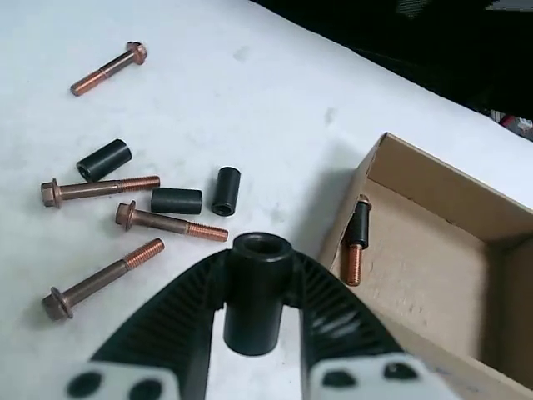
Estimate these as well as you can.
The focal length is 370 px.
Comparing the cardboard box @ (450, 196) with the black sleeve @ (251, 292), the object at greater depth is the cardboard box.
